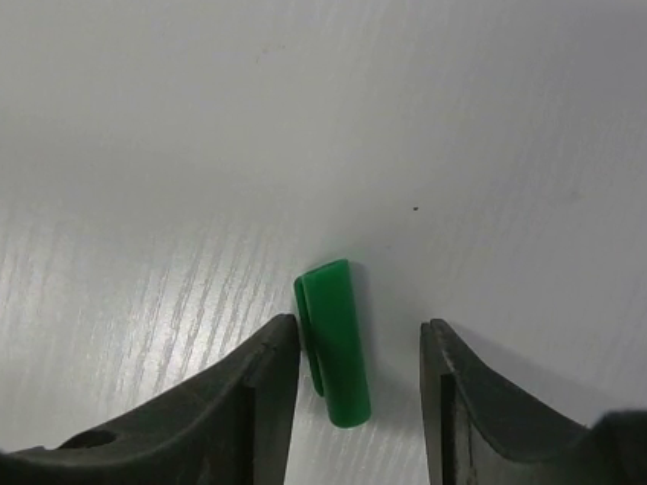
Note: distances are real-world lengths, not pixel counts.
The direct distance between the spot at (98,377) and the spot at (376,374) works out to 7.3 centimetres.
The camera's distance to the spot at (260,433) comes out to 10.0 centimetres.
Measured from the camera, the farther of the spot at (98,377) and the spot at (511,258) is the spot at (98,377).
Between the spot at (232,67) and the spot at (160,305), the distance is 6.2 centimetres.
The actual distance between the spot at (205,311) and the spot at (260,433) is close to 5.9 centimetres.
